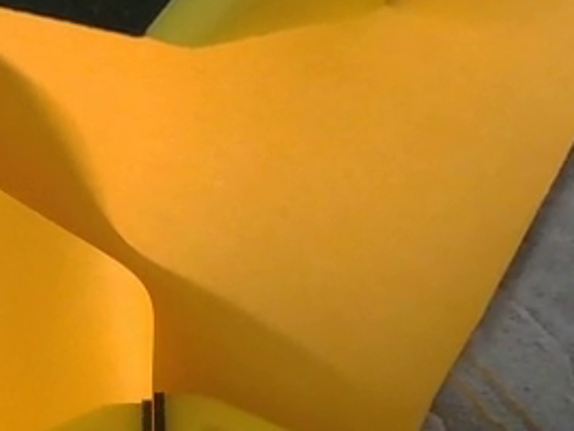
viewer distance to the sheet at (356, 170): 9.6 cm
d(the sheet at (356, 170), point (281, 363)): 2.3 cm
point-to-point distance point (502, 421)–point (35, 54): 7.0 cm
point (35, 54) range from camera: 10.6 cm
